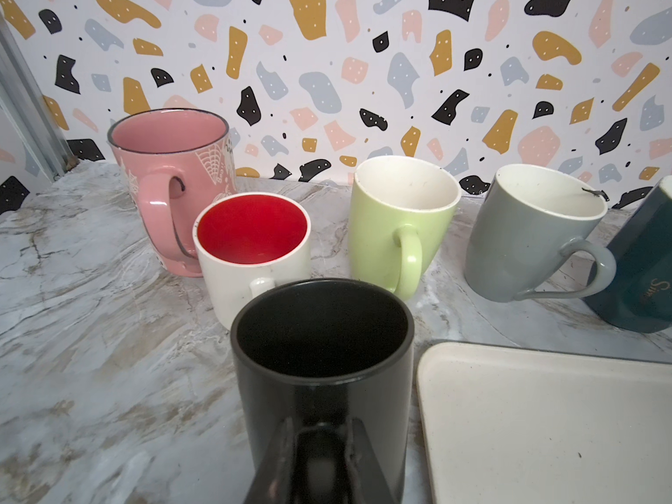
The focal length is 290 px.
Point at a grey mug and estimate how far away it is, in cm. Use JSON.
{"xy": [541, 211], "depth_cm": 21.3}
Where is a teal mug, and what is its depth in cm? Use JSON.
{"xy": [660, 261], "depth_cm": 22.7}
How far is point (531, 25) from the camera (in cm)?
33.6
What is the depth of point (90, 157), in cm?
45.0
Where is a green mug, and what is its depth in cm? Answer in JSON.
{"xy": [407, 177], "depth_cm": 25.8}
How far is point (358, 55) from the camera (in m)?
0.358
